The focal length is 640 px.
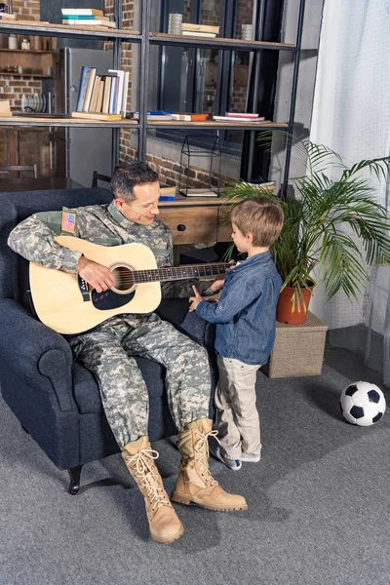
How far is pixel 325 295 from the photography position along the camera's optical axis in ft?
12.4

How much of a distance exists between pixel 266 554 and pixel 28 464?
99cm

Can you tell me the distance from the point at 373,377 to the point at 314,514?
1285mm

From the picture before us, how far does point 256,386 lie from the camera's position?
126 inches

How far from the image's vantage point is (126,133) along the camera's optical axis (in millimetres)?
6410

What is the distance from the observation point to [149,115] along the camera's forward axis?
3426 millimetres

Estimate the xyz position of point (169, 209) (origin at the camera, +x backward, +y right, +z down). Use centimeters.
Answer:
(-338, -14, -44)

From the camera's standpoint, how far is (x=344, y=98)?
3.46 m

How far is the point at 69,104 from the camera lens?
6.21 m

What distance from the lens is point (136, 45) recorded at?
6.04m

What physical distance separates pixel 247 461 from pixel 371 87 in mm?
1979

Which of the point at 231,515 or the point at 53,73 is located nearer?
the point at 231,515

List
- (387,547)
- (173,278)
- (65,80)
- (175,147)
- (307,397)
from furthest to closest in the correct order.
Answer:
(65,80) → (175,147) → (307,397) → (173,278) → (387,547)

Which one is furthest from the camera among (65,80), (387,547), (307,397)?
(65,80)

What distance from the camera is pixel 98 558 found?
78.9 inches

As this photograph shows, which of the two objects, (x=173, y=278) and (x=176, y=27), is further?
(x=176, y=27)

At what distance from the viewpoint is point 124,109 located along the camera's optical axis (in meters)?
3.43

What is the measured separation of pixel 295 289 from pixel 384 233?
0.51 metres

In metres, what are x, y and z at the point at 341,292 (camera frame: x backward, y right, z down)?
(-3.67, 0.84, 0.00)

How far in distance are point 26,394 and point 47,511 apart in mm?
424

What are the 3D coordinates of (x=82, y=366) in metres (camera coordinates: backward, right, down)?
(-2.33, -0.41, 0.27)

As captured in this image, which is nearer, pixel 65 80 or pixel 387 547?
pixel 387 547

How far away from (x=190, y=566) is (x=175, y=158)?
389cm
